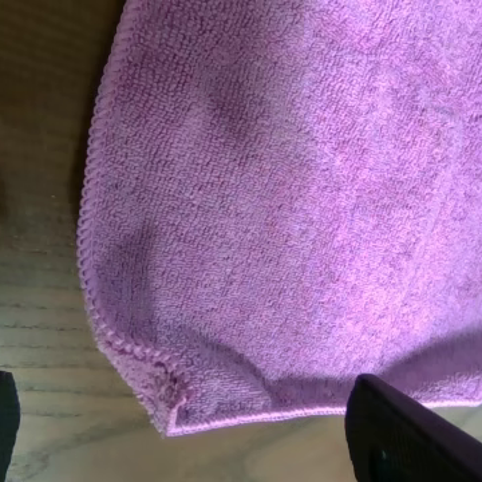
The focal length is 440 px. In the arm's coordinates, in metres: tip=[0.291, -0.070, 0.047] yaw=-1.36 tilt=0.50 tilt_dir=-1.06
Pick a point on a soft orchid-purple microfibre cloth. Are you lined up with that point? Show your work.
Soft orchid-purple microfibre cloth: at (346, 162)
Spot straight below the gripper: (102, 302)
Error right in the picture ≈ 0.111 m
Error up in the picture ≈ 0.037 m
Picture right, in the arm's axes = (cos(yaw), sin(yaw)) = (cos(-1.36), sin(-1.36)) = (0.209, -0.978)
Picture up, in the arm's axes = (-sin(yaw), cos(yaw)) = (0.978, 0.209)
Move = error right × picture right + error up × picture up = 0.111 × (0.209, -0.978) + 0.037 × (0.978, 0.209) = (0.059, -0.101) m
Goal = tip + move = (0.291, -0.070) + (0.059, -0.101) = (0.350, -0.171) m
Distance to move = √(0.059² + (-0.101)²) = 0.117 m
Lined up (within 0.02 m)? 0.117 ≥ 0.02, so no
